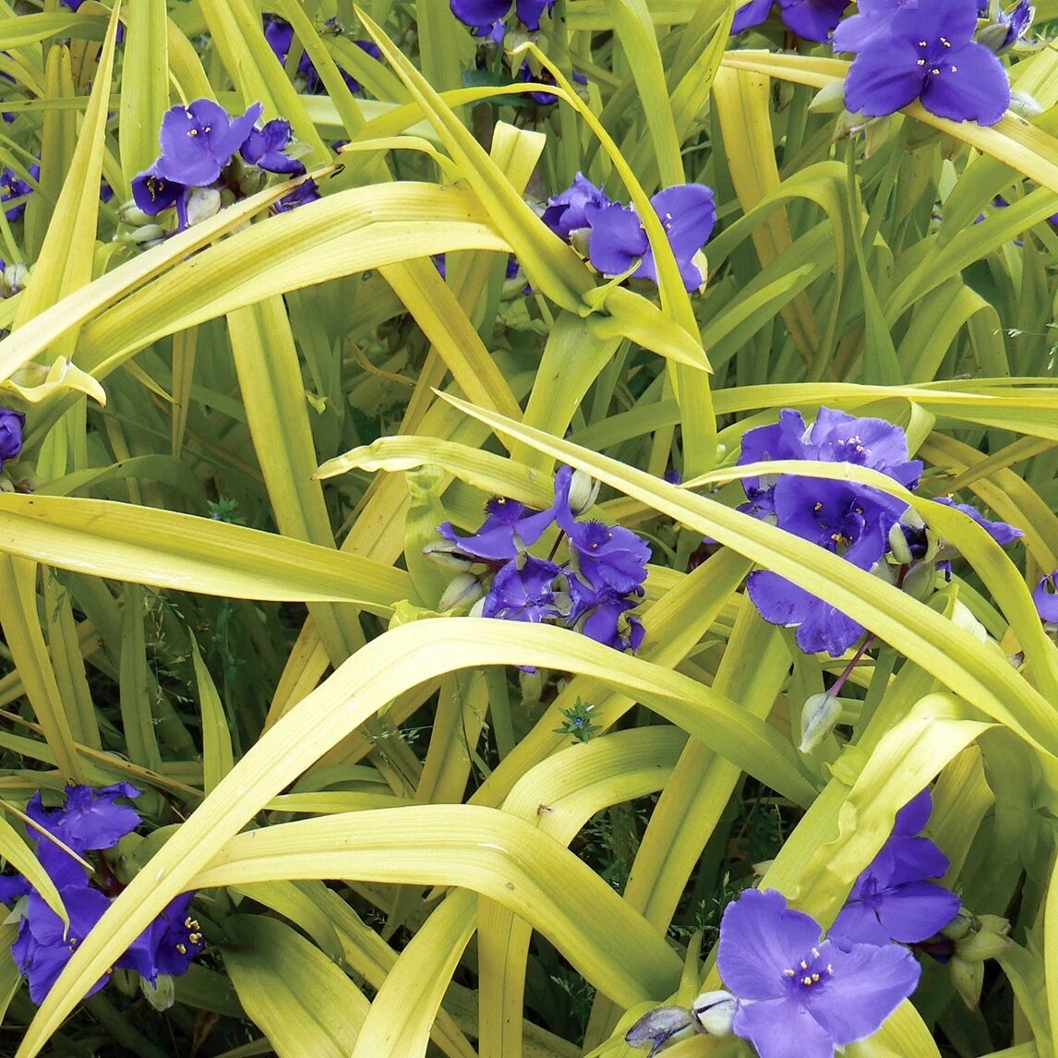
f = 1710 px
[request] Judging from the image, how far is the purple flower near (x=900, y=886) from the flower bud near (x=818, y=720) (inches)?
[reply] 1.6 inches
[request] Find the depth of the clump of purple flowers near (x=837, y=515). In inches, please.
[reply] 13.6 inches
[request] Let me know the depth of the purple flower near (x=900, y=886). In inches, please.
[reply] 13.7 inches
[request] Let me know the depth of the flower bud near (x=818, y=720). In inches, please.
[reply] 13.4 inches
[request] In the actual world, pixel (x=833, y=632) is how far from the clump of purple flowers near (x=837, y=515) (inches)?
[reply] 1.0 inches
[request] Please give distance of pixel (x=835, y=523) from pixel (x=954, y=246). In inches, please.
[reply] 5.2 inches
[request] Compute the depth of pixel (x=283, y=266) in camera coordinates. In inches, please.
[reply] 14.7 inches
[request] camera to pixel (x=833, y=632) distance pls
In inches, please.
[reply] 13.3 inches
